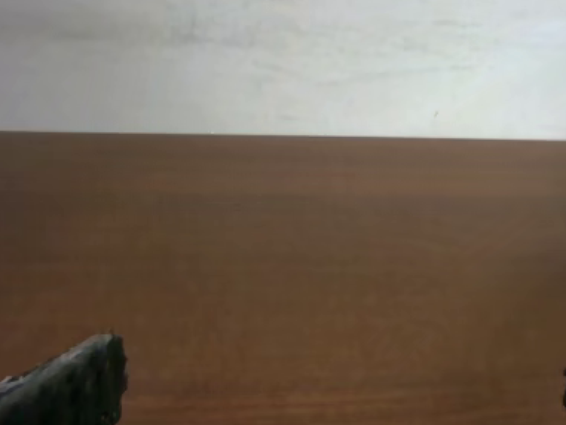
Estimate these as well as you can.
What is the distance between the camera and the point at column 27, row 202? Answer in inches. That's 19.7 in.
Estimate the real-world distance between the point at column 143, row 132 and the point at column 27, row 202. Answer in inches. roughly 7.1 in
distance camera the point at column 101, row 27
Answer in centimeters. Its depth is about 57.8 cm.
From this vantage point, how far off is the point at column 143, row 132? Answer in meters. About 0.641 m.
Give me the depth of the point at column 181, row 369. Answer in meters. The depth is 0.314 m.
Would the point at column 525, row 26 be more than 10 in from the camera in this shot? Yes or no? yes
